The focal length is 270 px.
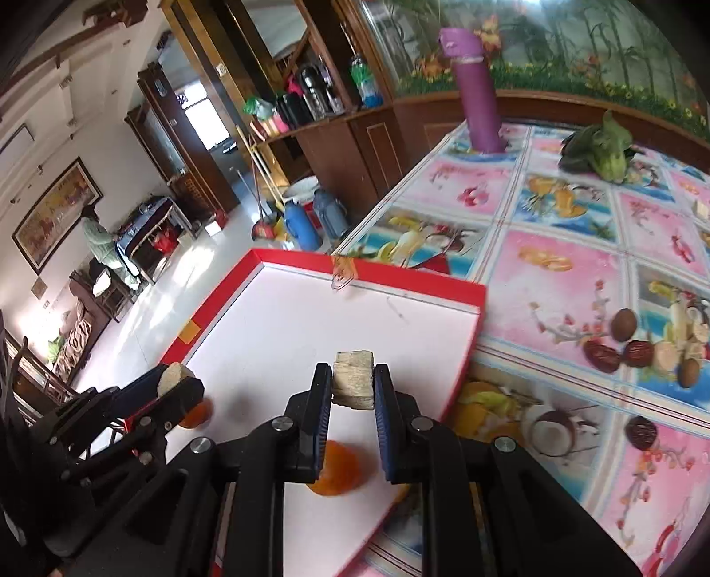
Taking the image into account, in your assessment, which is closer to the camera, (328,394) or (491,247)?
(328,394)

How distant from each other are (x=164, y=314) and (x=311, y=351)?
2507 mm

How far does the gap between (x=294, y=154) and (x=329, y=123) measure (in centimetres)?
76.2

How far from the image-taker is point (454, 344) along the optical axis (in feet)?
0.564

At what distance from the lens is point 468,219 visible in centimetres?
27.0

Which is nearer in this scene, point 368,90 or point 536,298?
point 536,298

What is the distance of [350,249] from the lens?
0.285m

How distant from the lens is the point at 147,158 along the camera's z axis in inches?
123.39

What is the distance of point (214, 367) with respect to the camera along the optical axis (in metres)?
0.237

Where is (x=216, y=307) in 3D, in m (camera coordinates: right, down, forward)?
(-0.152, 0.008, 0.281)

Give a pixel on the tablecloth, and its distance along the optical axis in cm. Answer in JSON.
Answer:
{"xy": [572, 249], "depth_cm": 19.1}

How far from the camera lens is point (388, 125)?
1.183 metres

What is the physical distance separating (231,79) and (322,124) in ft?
2.900

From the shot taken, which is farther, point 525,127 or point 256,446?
point 525,127

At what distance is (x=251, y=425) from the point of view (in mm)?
179

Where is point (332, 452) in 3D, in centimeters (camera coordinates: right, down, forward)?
(-1.0, 7.8, 12.4)

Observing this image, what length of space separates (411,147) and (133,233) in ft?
10.586

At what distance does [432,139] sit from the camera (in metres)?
1.149

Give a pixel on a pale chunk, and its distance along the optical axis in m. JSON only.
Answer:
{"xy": [352, 380], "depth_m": 0.111}
